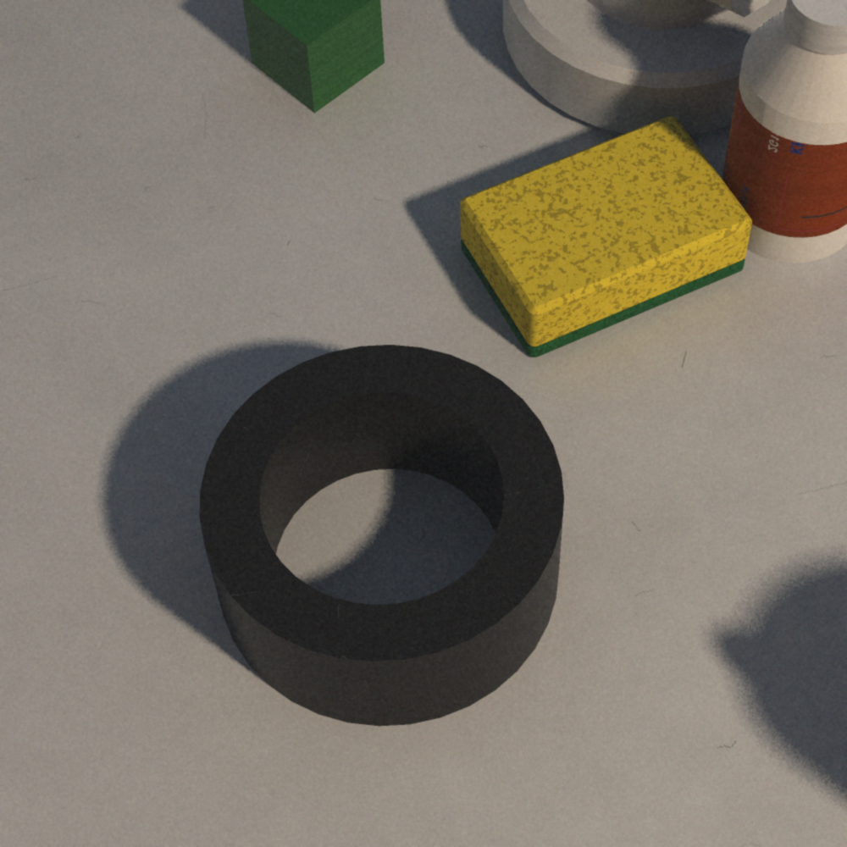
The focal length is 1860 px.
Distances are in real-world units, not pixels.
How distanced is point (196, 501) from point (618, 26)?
240 millimetres

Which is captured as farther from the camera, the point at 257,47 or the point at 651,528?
the point at 257,47

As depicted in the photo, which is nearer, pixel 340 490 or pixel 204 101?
pixel 340 490

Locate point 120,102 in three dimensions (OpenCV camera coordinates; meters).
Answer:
(-0.119, -0.126, 0.730)

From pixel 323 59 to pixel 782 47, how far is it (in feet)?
0.60

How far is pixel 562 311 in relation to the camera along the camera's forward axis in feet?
2.11

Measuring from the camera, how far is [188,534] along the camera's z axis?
0.63m

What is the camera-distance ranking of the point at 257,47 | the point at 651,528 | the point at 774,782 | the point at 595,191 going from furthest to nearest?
the point at 257,47 → the point at 595,191 → the point at 651,528 → the point at 774,782

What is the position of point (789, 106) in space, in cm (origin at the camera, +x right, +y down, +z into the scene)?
(12.1, -10.5, 61.6)

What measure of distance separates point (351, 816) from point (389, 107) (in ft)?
0.95

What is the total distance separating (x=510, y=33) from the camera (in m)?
0.72

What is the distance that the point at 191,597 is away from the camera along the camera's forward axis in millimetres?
613

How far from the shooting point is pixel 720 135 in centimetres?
71.3

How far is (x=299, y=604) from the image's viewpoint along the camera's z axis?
55.7 cm

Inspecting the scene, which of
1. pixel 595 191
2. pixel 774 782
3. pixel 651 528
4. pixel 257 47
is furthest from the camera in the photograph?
pixel 257 47

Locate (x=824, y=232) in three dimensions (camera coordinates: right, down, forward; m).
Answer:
(0.144, -0.068, 0.666)

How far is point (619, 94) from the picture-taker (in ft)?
2.27

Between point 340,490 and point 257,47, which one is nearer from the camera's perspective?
point 340,490

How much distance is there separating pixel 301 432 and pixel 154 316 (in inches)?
4.17

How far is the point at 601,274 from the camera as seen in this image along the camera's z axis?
0.64 metres

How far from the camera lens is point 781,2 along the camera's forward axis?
701 mm

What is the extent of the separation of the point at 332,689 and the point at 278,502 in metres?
0.07

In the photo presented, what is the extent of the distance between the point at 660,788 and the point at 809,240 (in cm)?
21.3
